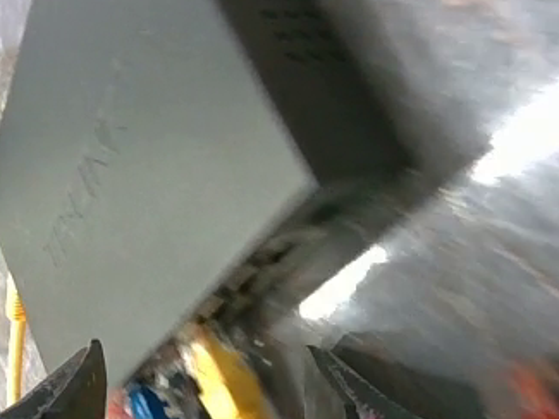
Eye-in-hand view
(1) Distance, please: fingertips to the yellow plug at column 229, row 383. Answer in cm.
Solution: ~1.5 centimetres
